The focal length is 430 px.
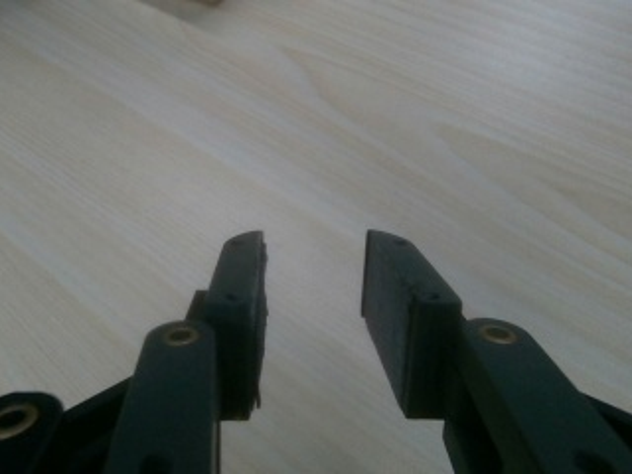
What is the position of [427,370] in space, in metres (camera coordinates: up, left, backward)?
(-0.023, -0.019, -0.077)

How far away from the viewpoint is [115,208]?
178 mm

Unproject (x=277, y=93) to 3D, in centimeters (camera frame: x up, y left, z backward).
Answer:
(6.8, 1.9, -20.3)

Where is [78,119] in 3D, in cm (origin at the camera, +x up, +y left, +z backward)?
(5.9, 11.8, -20.2)

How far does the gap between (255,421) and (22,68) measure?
224 mm

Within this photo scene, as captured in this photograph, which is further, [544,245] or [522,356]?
[544,245]

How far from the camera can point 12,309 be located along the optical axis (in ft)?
0.524

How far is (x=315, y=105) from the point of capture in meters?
0.199

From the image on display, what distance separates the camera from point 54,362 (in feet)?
0.490

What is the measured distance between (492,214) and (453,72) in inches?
2.98

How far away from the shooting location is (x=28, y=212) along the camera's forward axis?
7.06 inches

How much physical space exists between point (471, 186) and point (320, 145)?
0.210 ft

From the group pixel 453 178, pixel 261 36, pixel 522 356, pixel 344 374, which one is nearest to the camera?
pixel 522 356

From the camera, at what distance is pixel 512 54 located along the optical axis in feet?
0.687

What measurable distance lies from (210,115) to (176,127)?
0.055ft

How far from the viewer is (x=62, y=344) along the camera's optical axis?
0.152 m

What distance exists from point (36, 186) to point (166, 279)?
85 millimetres

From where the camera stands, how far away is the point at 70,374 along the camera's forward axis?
147 millimetres

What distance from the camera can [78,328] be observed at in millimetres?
154

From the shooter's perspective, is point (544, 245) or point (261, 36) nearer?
point (544, 245)

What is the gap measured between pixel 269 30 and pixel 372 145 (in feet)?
0.299

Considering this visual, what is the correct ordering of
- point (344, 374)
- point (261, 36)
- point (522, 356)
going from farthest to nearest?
point (261, 36) > point (344, 374) > point (522, 356)

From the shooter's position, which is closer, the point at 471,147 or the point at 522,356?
the point at 522,356
